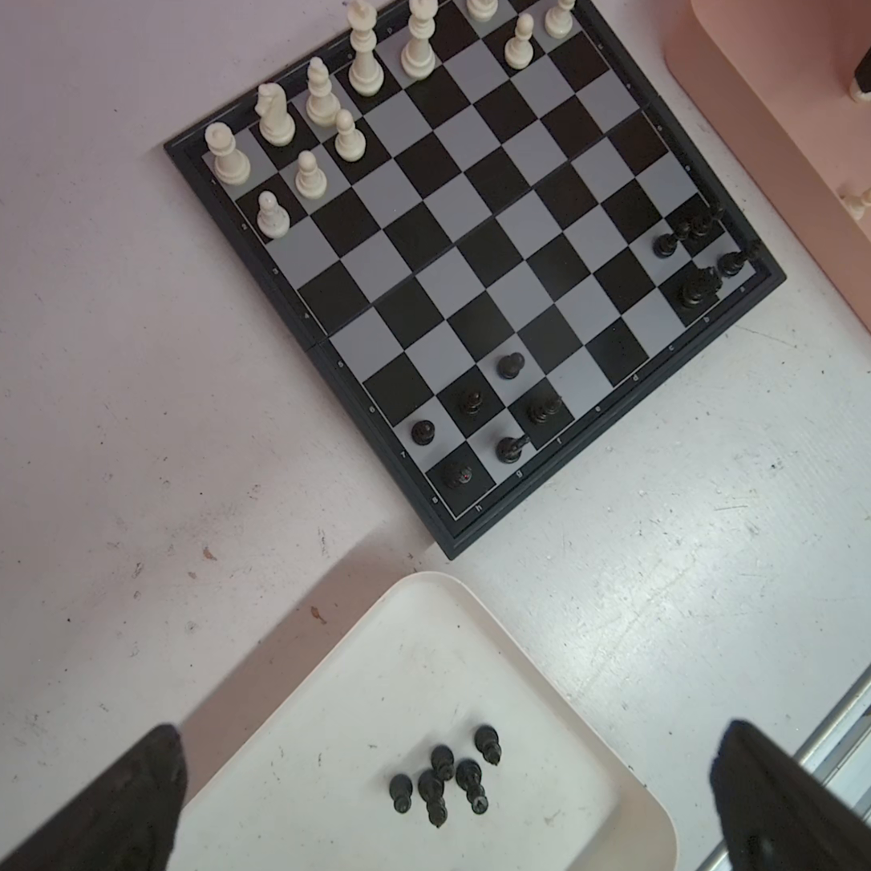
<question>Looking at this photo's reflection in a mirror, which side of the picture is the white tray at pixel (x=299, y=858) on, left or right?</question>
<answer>Right.</answer>
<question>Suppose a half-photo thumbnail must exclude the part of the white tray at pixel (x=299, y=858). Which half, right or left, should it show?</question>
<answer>Right.</answer>
